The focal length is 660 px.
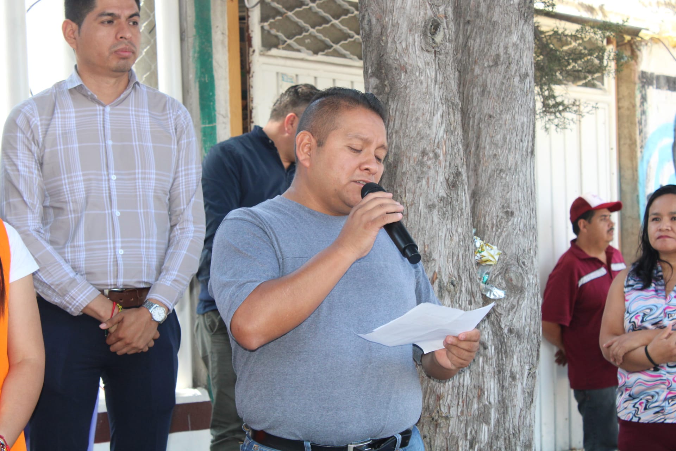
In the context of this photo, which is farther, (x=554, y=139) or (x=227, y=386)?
(x=554, y=139)

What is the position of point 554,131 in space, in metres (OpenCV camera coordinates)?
(1.97, -0.85, 5.97)

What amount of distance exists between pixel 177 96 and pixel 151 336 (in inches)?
95.2

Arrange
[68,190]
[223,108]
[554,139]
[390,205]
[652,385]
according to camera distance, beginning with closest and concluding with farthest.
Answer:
[390,205]
[68,190]
[652,385]
[223,108]
[554,139]

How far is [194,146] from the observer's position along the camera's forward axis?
109 inches

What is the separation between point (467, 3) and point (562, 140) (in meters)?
3.62

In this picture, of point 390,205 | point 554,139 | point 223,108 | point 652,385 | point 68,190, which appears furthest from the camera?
point 554,139

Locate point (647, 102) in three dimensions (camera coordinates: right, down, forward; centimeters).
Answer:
(308, -122, 654)

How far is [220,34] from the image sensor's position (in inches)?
178

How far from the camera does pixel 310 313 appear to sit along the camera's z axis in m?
1.62

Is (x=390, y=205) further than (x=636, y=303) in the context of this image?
No

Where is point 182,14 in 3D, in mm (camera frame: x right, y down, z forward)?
(-1051, -1425, 4438)

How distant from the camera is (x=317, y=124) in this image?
6.26 ft

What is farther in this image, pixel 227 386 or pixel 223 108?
pixel 223 108

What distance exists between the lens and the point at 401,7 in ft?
7.60

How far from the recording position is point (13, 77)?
11.6 feet

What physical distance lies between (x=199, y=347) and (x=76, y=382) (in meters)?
1.40

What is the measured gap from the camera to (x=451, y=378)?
7.43 feet

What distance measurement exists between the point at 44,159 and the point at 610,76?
17.4 feet

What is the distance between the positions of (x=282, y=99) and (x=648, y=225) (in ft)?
6.98

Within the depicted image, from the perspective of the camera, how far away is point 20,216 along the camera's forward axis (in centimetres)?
235

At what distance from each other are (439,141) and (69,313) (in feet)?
4.73

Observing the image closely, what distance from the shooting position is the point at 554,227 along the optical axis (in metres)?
5.84
